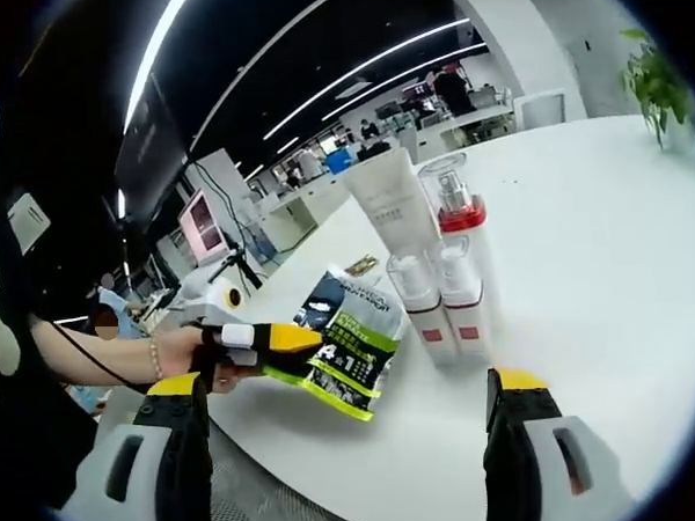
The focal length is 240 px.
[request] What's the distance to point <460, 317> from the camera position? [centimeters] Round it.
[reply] Approx. 16 centimeters.
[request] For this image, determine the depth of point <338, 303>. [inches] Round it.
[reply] Approx. 10 inches.
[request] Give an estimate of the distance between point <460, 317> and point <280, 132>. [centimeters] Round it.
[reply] Approx. 592 centimeters.
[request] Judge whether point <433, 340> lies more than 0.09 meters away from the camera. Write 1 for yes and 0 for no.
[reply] 1
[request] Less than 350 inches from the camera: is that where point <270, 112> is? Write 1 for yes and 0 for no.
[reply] 1
